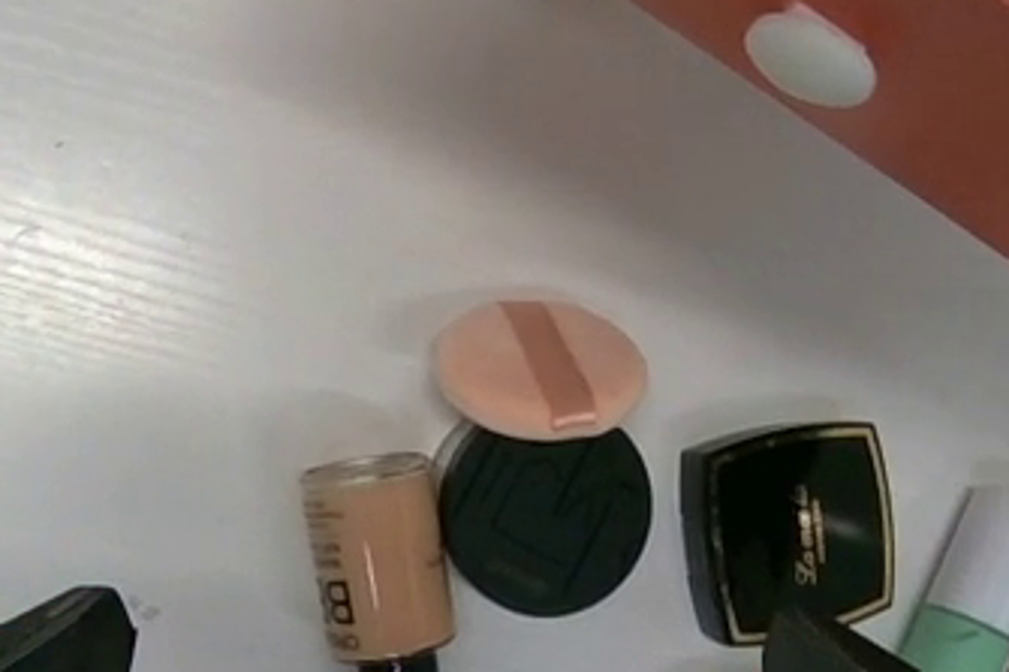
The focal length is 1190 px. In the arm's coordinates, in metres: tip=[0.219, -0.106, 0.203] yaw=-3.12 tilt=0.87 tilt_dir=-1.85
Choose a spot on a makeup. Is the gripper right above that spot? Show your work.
Makeup: at (371, 507)
Going straight down, the gripper lands at: (243, 505)
Offset right in the picture ~ 0.029 m
Offset up in the picture ~ 0.001 m
Picture right, in the arm's axes = (cos(yaw), sin(yaw)) = (cos(-3.12), sin(-3.12)) = (-1.000, -0.022)
Picture up, in the arm's axes = (-sin(yaw), cos(yaw)) = (0.022, -1.000)
Move = offset right * picture right + offset up * picture up = 0.029 * (-1.000, -0.022) + 0.001 * (0.022, -1.000) = (-0.029, -0.002) m
Target = tip + move = (0.219, -0.106) + (-0.029, -0.002) = (0.190, -0.108) m
Length of the move = sqrt((-0.029)**2 + (-0.002)**2) = 0.029 m
Lined up (within 0.02 m)? 0.029 >= 0.02, so no
